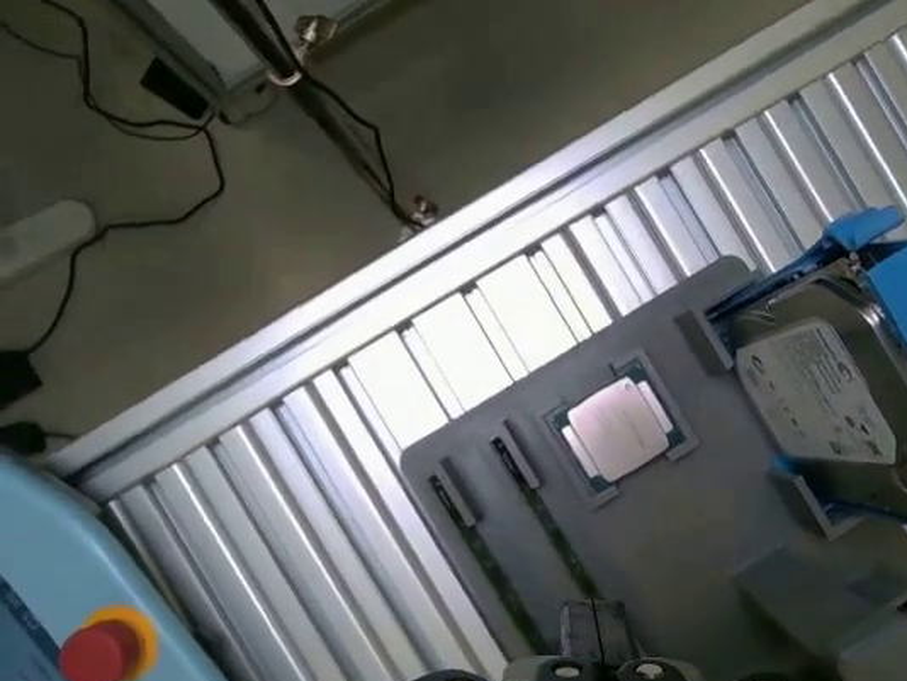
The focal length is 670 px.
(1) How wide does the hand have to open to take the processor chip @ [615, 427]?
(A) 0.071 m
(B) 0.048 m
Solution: (B)
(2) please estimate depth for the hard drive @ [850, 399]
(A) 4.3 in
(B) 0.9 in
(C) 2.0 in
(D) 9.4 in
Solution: (D)
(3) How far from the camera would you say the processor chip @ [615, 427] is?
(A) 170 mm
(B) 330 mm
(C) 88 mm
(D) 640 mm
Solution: (B)
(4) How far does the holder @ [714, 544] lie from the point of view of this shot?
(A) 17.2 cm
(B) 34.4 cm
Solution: (B)
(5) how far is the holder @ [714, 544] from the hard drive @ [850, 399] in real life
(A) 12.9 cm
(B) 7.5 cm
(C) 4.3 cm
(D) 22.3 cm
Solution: (A)
